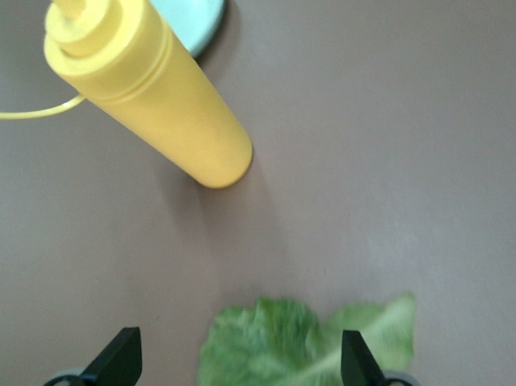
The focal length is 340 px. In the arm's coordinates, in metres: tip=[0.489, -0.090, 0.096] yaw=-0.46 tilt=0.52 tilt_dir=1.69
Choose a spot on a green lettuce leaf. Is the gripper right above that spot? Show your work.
Green lettuce leaf: at (270, 360)
Spot straight below the gripper: (292, 331)
Error right in the picture ≈ -0.014 m
Error up in the picture ≈ -0.019 m
Picture right, in the arm's axes = (cos(yaw), sin(yaw)) = (cos(-0.46), sin(-0.46)) = (0.896, -0.444)
Picture up, in the arm's axes = (-sin(yaw), cos(yaw)) = (0.444, 0.896)
Move = error right × picture right + error up × picture up = -0.014 × (0.896, -0.444) + (-0.019) × (0.444, 0.896) = (-0.021, -0.011) m
Goal = tip + move = (0.489, -0.090) + (-0.021, -0.011) = (0.468, -0.101) m
Length of the move = √((-0.021)² + (-0.011)²) = 0.024 m
Lined up (within 0.02 m)? 0.024 ≥ 0.02, so no
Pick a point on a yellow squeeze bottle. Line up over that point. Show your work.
Yellow squeeze bottle: at (113, 48)
Spot straight below the gripper: (292, 331)
Error right in the picture ≈ -0.047 m
Error up in the picture ≈ 0.134 m
Picture right, in the arm's axes = (cos(yaw), sin(yaw)) = (cos(-0.46), sin(-0.46)) = (0.896, -0.444)
Picture up, in the arm's axes = (-sin(yaw), cos(yaw)) = (0.444, 0.896)
Move = error right × picture right + error up × picture up = -0.047 × (0.896, -0.444) + 0.134 × (0.444, 0.896) = (0.017, 0.141) m
Goal = tip + move = (0.489, -0.090) + (0.017, 0.141) = (0.506, 0.051) m
Length of the move = √(0.017² + 0.141²) = 0.142 m
Lined up already (within 0.02 m)? 0.142 ≥ 0.02, so no
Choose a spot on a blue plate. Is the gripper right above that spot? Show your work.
Blue plate: at (193, 19)
Spot straight below the gripper: (292, 331)
Error right in the picture ≈ -0.100 m
Error up in the picture ≈ 0.331 m
Picture right, in the arm's axes = (cos(yaw), sin(yaw)) = (cos(-0.46), sin(-0.46)) = (0.896, -0.444)
Picture up, in the arm's axes = (-sin(yaw), cos(yaw)) = (0.444, 0.896)
Move = error right × picture right + error up × picture up = -0.100 × (0.896, -0.444) + 0.331 × (0.444, 0.896) = (0.057, 0.341) m
Goal = tip + move = (0.489, -0.090) + (0.057, 0.341) = (0.546, 0.251) m
Length of the move = √(0.057² + 0.341²) = 0.346 m
Lined up (within 0.02 m)? 0.346 ≥ 0.02, so no
